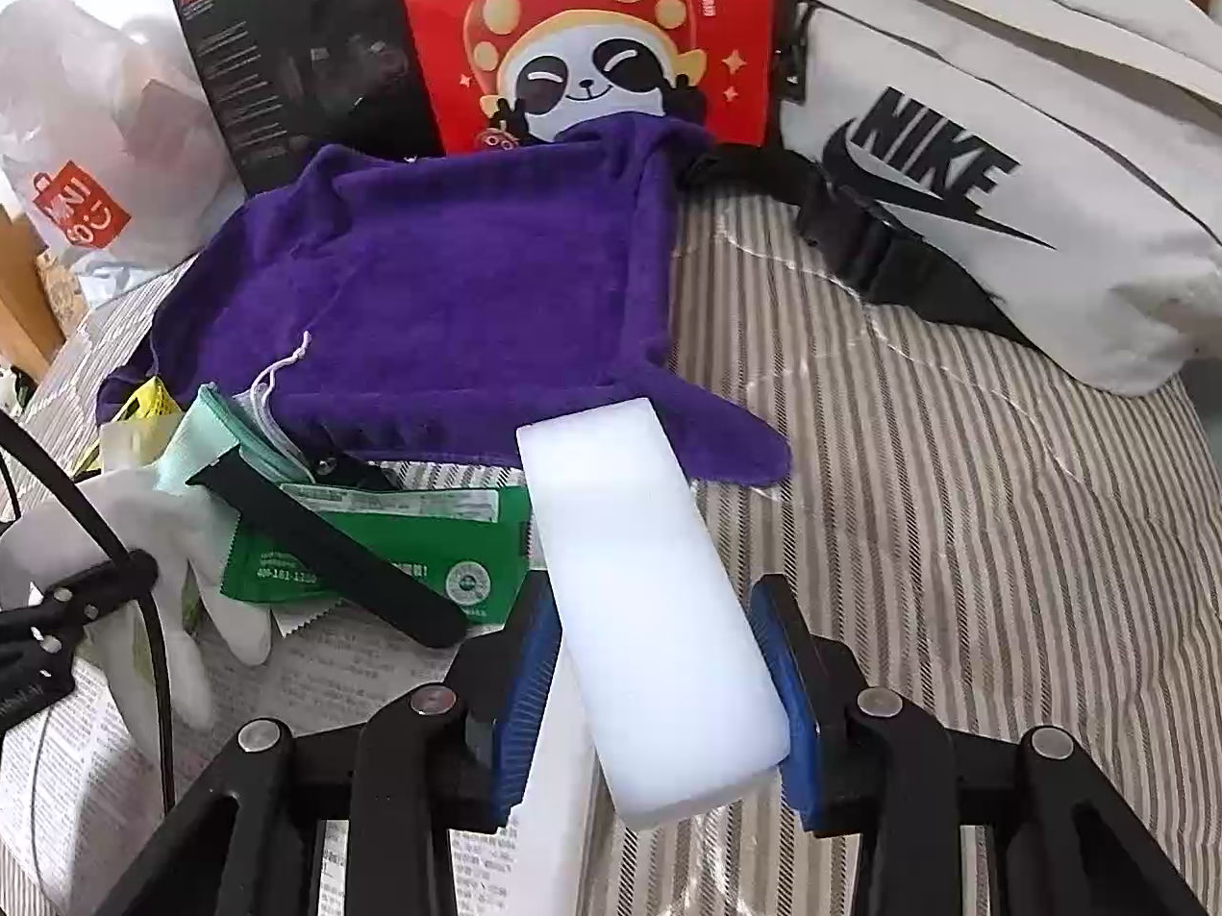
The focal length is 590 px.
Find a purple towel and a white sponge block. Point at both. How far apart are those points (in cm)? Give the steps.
Purple towel: at (470, 298), depth ≈ 29.6 cm
White sponge block: at (684, 710), depth ≈ 8.3 cm
Difference in the image plane ≈ 15.4 cm
Depth difference = 29.6 − 8.3 = 21.3 cm
Straight-line distance = √(difference in the image plane² + depth difference²) = √(15.4² + 21.3²) = 26.3 cm
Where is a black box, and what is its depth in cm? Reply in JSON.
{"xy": [294, 30], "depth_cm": 28.5}
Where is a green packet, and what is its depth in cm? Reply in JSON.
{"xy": [460, 541], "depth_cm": 21.1}
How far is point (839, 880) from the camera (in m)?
0.136
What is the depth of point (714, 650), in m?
0.089
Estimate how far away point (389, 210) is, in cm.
35.3
